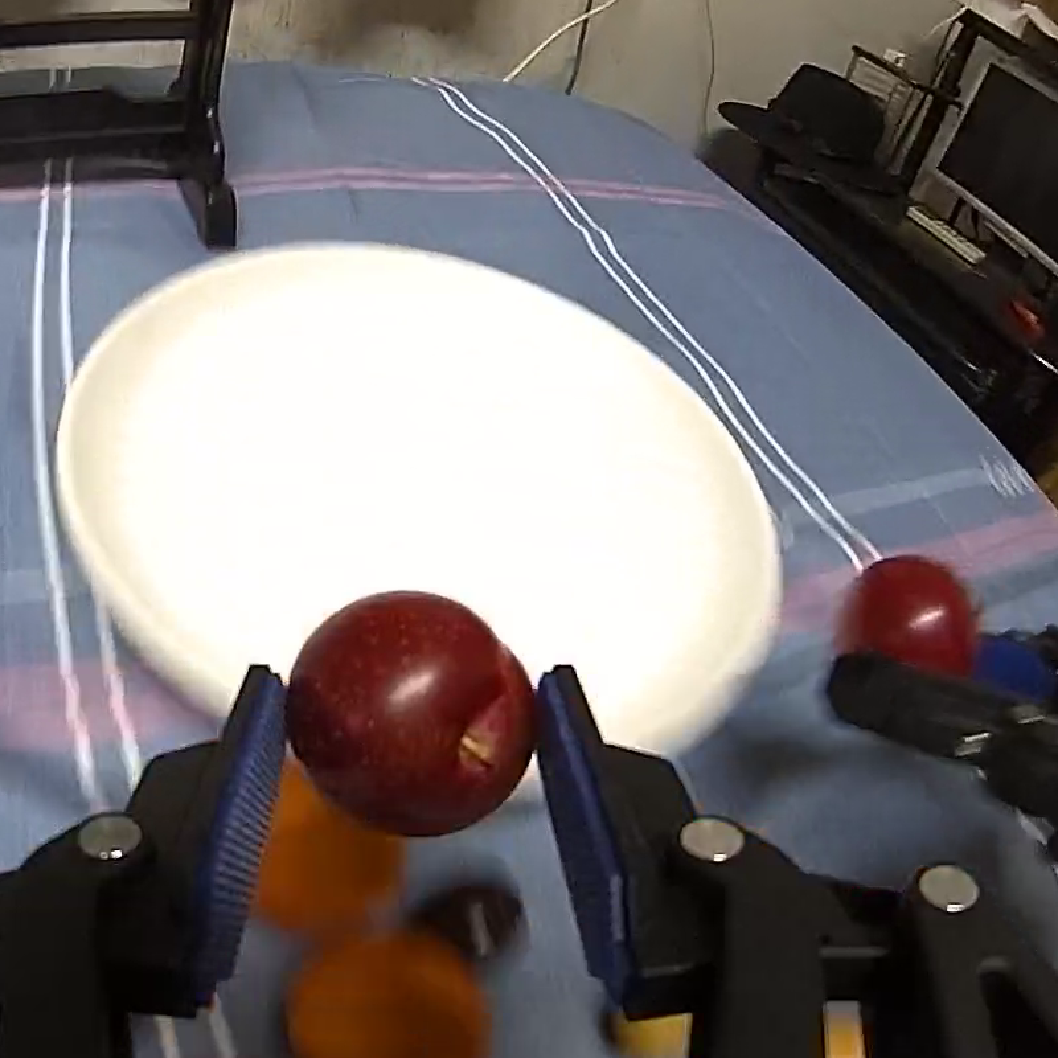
Before I do anything, I need to know how wide the dark red apple at [407, 710] is. Use centimetres. Leave out the unit.
Answer:
3.9
Which is at a greater distance from the camera, the white plate at [407, 443] or the dark red apple at [407, 710]?
Answer:
white plate
Depth estimate for the monitor at [1057, 169], please. Use centimetres. Leave out the unit.
Answer:
101.5
I'd like to know the distance between the monitor at [1057, 169] and the dark red apple at [407, 710]. Use centimetres. Leave out the unit.
Answer:
156.7
